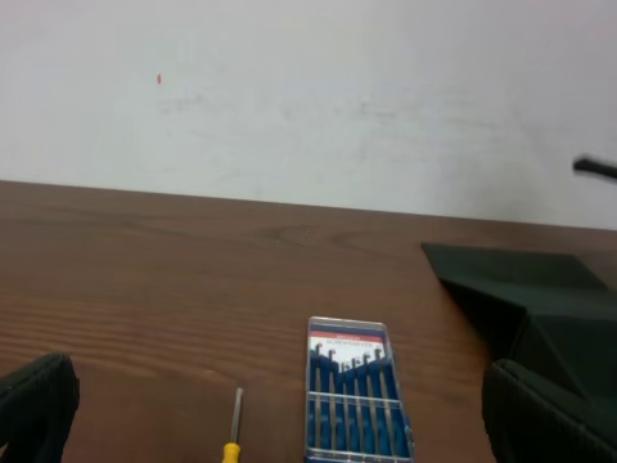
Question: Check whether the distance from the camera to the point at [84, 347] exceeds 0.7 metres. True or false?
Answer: false

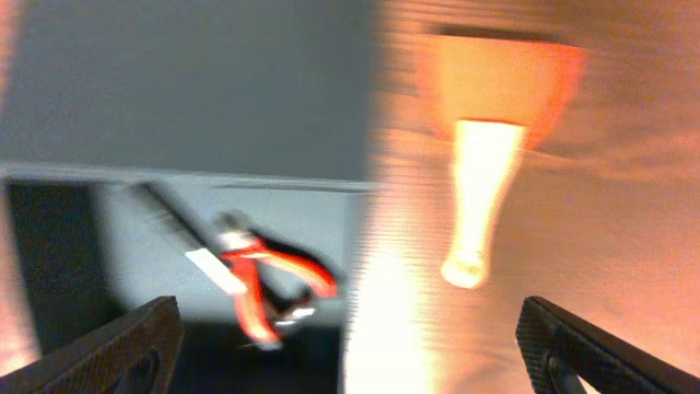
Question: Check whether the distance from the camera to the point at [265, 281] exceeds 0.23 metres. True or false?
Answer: true

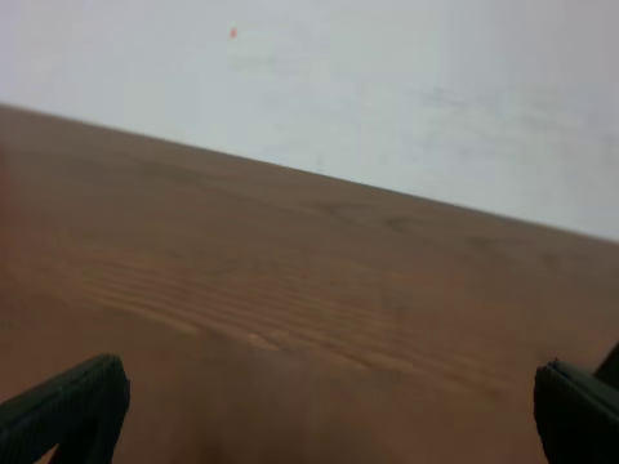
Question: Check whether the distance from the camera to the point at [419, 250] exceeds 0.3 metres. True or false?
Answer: true

